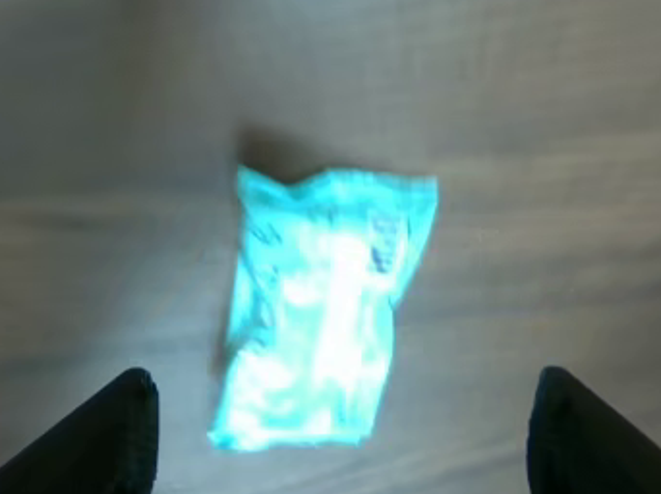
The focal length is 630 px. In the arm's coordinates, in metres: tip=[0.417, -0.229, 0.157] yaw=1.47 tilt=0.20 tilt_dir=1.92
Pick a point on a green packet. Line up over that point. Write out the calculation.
Green packet: pixel (337, 228)
Where the gripper would land: (255, 118)
Error right in the picture ≈ 0.028 m
Error up in the picture ≈ -0.041 m
Picture right, in the arm's axes = (cos(yaw), sin(yaw)) = (cos(1.47), sin(1.47)) = (0.101, 0.995)
Picture up, in the arm's axes = (-sin(yaw), cos(yaw)) = (-0.995, 0.101)
Move = error right * picture right + error up * picture up = 0.028 * (0.101, 0.995) + (-0.041) * (-0.995, 0.101) = (0.044, 0.024) m
Goal = tip + move = (0.417, -0.229) + (0.044, 0.024) = (0.461, -0.205) m
Length of the move = sqrt(0.044^2 + 0.024^2) = 0.050 m
Lined up already (within 0.02 m)? 0.050 >= 0.02, so no
